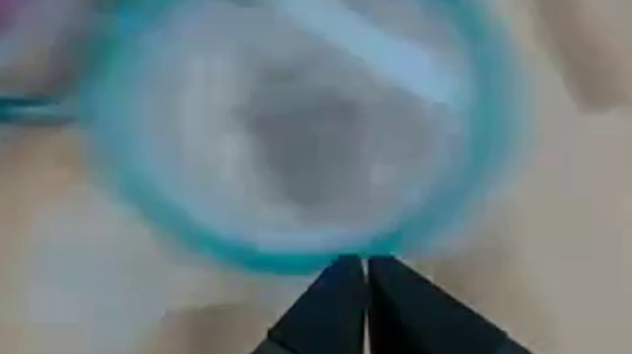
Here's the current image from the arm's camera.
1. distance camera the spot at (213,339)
Estimated at 23.6 centimeters.
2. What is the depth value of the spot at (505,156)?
Estimated at 26.7 centimeters.
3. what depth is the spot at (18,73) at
That's 23.3 centimeters.
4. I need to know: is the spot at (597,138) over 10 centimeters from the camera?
Yes
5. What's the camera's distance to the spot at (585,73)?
I'd say 28.5 centimeters.
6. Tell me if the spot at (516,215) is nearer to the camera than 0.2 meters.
No
